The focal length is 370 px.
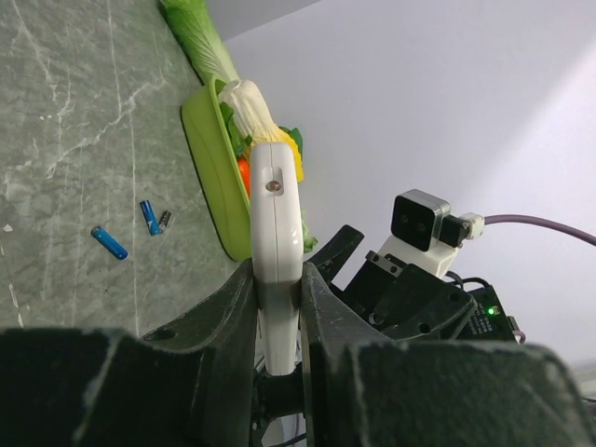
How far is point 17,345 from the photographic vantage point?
3.4 cm

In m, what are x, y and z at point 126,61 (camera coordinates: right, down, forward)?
(-0.242, -0.232, 0.512)

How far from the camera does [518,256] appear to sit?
81.1cm

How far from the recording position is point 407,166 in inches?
32.42

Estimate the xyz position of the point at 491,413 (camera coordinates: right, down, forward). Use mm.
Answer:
(16, 16, 30)

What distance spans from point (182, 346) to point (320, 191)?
79.9 centimetres

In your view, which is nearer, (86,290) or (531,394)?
(531,394)

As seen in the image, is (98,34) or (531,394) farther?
(98,34)

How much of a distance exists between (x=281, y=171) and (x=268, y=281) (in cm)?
3.8

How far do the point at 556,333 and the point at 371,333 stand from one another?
949 mm

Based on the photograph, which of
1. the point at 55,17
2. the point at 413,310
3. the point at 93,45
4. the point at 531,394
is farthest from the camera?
the point at 93,45

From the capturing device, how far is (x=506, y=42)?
2.580 feet

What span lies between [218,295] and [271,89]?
2.805ft

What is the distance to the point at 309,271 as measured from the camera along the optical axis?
5.03 inches

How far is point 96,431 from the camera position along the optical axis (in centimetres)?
3.0

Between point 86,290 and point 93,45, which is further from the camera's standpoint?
point 93,45

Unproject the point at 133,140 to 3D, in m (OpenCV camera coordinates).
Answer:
(-0.212, -0.112, 0.472)

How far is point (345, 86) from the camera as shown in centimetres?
84.8

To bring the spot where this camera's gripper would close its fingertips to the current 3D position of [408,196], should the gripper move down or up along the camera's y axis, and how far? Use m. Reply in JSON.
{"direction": "up", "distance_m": 0.043}

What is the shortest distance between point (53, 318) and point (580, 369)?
3.292 ft

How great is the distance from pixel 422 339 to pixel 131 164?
0.390 metres

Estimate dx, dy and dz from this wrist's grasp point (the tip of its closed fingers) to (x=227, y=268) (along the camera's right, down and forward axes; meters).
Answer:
(-0.114, 0.057, 0.486)

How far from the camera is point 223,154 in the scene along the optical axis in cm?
59.8

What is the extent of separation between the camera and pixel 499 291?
0.823 metres

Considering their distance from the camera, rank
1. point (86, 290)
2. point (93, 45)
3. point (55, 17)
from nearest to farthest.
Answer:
point (86, 290) → point (55, 17) → point (93, 45)

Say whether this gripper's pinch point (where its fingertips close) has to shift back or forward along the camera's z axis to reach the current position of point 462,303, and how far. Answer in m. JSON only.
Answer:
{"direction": "forward", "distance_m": 0.097}

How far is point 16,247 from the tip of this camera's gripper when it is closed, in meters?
0.242
